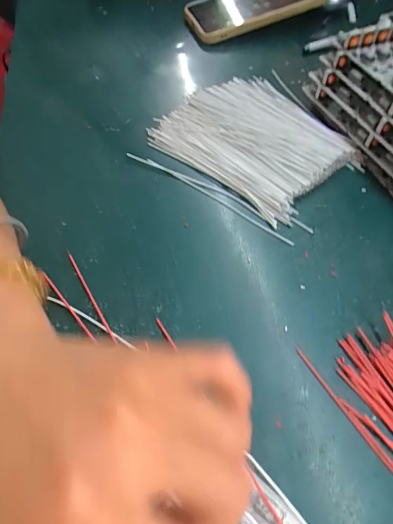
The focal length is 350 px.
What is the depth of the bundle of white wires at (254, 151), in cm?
29.9
